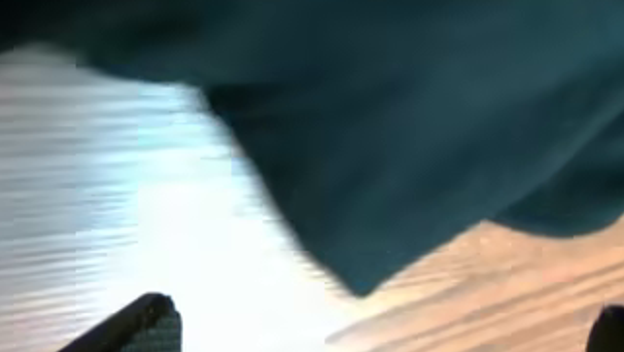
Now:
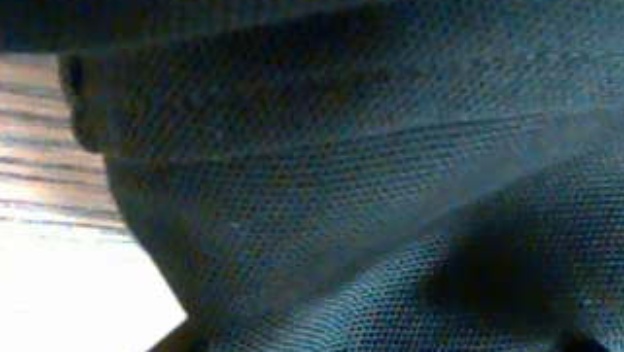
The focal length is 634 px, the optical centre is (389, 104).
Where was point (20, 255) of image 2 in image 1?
[179, 188]
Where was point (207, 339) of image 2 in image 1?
on the gripper
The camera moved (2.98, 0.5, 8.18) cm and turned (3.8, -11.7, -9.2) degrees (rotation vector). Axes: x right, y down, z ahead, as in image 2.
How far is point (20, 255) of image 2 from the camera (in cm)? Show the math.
Same point in image 1: (179, 188)
Lens distortion: small
With the camera's turn undone = (179, 188) rotated by (-3.8, 11.7, 9.2) degrees = (300, 203)
Parallax in x = 300 - 20 = 280 px
Pixels from centre = 300 - 389 = -89 px
Depth = (focal length * move right - pixels from centre * move ahead) / parallax = (634 * 2.98 - (-89) * 8.18) / 280 = (1889.32 - (-728.02)) / 280 = 2617.34 / 280 = 9.3 cm
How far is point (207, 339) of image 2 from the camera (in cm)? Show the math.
Same point in image 1: it moves with the camera, so can't triangulate
Depth ~ 7.8 cm
